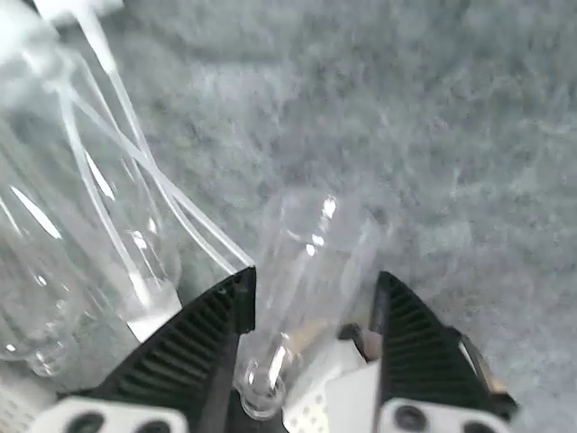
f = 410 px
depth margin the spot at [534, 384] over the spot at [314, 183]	6 centimeters
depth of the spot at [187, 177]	16 centimeters
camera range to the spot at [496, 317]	20 centimeters
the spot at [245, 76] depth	15 centimeters
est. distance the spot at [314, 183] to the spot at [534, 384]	18 centimeters
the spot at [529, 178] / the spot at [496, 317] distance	7 centimeters
